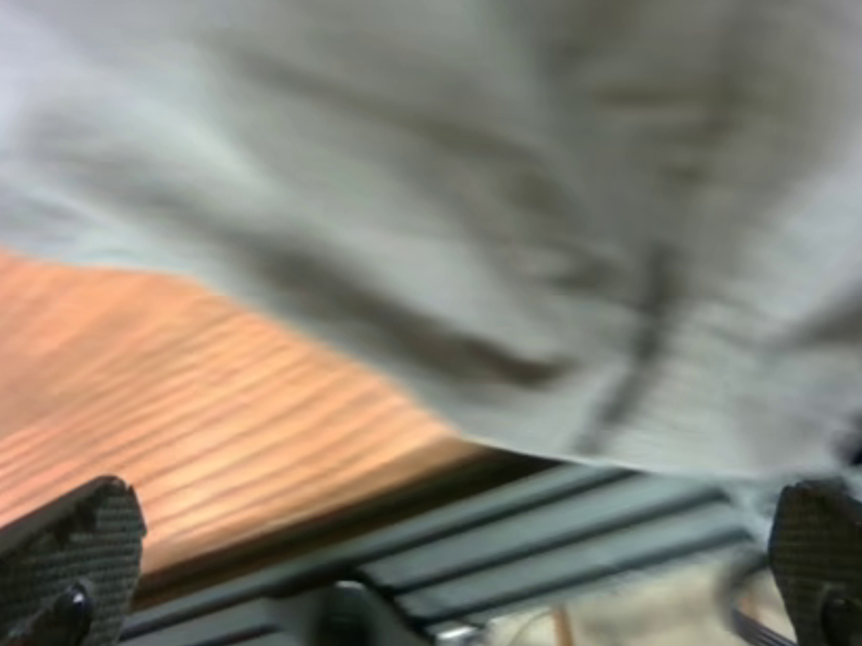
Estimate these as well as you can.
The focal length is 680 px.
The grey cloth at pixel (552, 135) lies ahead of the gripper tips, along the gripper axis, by 9.8 centimeters.
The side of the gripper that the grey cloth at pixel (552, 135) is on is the right.
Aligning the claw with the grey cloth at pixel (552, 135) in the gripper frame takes 2.4 centimeters right and 3.0 centimeters up.
